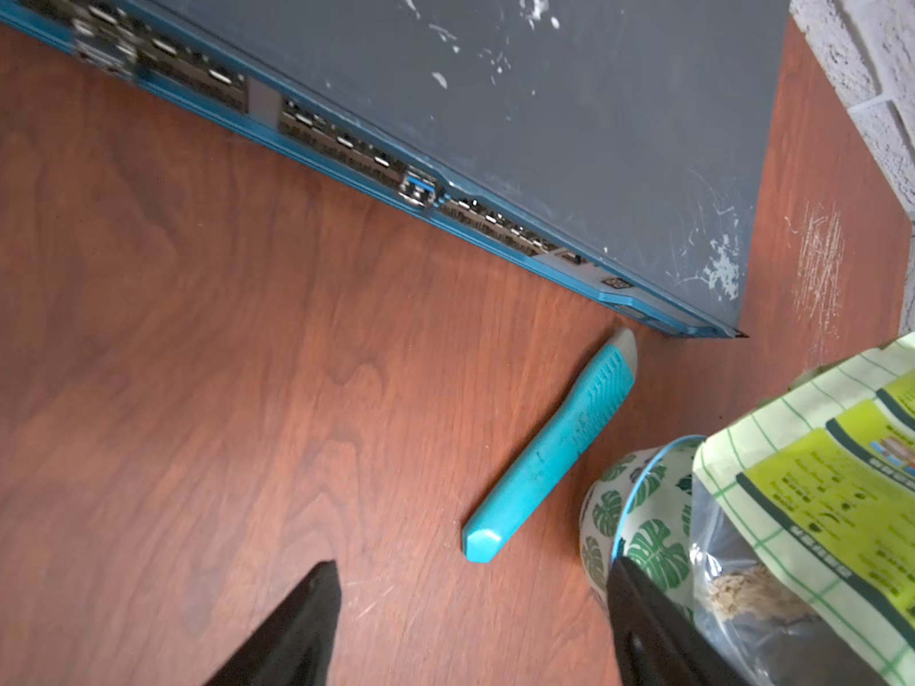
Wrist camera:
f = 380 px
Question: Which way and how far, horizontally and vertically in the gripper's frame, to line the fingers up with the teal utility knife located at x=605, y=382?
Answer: right 7.6 cm, then down 2.9 cm

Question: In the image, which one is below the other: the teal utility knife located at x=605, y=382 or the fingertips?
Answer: the fingertips

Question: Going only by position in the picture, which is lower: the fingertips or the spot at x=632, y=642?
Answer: the spot at x=632, y=642

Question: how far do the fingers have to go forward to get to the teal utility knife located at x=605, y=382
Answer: 13.5 cm

